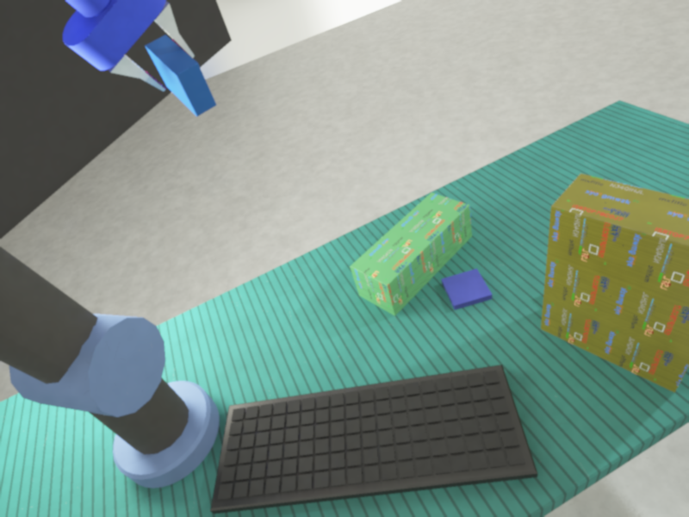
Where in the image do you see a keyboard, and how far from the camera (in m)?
(372, 441), 0.517 m

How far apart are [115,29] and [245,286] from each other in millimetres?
425

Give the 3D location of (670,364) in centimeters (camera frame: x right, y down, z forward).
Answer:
(34.1, 11.1, 47.3)

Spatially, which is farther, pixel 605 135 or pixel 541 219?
pixel 605 135

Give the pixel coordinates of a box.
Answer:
[412,252]

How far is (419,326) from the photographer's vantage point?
0.639 metres

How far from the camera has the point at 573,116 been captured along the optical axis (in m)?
2.452

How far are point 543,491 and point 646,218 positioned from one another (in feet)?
0.934

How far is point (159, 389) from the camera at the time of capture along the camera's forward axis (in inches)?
20.88

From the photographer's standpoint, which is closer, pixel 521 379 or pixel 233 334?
pixel 521 379

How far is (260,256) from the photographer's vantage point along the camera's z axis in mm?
2226

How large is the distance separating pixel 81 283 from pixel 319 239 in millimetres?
1329

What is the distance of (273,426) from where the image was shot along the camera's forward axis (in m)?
0.561

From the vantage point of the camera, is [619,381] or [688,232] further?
[619,381]

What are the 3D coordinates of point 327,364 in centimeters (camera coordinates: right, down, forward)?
(-2.3, 14.7, 63.0)

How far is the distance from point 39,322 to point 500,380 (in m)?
0.482

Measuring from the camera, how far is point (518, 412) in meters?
0.519

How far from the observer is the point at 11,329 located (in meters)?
0.376

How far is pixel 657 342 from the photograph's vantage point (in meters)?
0.466

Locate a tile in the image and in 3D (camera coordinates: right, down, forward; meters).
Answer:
(466, 289), at (0.177, 0.044, 0.654)
